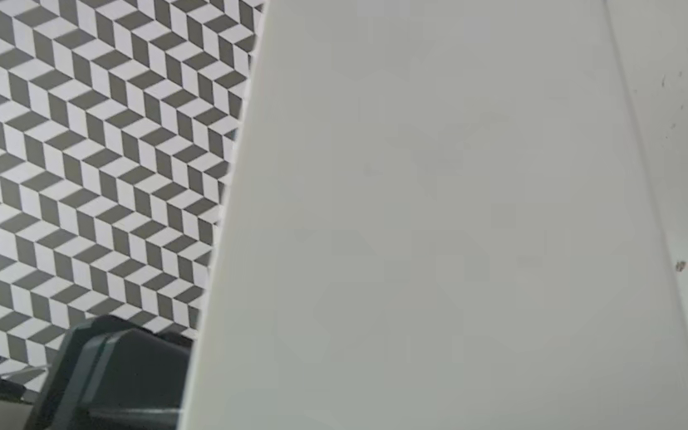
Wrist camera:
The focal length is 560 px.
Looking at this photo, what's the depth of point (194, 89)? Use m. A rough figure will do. 0.70 m, roughly.
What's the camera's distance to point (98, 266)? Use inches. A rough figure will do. Roughly 29 in.
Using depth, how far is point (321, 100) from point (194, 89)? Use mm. 655 mm
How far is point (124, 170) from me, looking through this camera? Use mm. It's about 704 mm away.
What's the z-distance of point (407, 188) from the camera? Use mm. Point (407, 188) sits about 73 mm away.
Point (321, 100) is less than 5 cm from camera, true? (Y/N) N.
